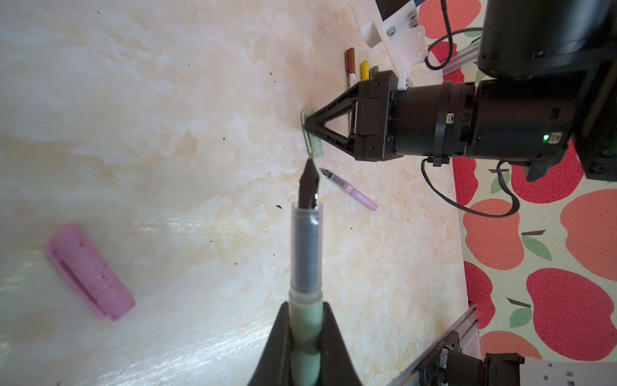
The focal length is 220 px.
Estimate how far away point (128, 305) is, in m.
0.133
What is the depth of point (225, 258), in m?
0.183
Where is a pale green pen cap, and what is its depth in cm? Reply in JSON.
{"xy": [314, 145], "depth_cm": 26.9}
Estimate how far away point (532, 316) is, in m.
0.555
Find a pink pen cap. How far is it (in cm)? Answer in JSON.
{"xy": [90, 276], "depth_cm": 12.2}
